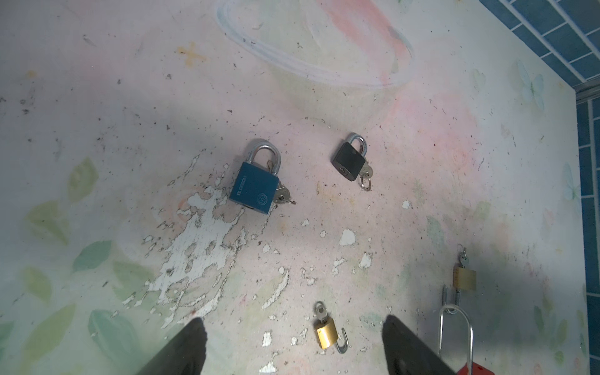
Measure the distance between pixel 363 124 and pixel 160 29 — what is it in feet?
0.743

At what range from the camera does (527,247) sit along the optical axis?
37.6cm

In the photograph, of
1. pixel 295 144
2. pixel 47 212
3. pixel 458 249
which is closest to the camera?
pixel 47 212

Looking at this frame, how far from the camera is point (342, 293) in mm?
230

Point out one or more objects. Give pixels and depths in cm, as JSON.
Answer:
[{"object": "key", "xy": [319, 310], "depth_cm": 21.6}, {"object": "shut black padlock", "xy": [350, 162], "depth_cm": 23.5}, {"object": "shut blue padlock", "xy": [255, 188], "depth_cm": 19.1}, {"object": "small brass padlock", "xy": [326, 336], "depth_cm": 20.8}]

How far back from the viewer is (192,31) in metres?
0.197

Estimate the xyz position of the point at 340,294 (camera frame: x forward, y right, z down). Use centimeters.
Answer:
(22.9, 5.3, 9.1)

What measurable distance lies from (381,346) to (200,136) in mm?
286

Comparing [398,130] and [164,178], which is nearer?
[164,178]

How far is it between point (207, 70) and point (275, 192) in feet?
0.411

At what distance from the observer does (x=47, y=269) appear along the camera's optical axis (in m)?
0.146

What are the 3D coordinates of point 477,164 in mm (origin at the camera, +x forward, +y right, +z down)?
(343, 304, -62)

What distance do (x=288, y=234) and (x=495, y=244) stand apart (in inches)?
14.21

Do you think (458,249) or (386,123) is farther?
(458,249)

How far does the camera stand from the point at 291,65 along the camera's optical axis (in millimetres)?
232

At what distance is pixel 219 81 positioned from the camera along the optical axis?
0.202m

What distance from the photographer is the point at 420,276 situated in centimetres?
27.5

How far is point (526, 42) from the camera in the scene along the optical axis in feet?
1.446
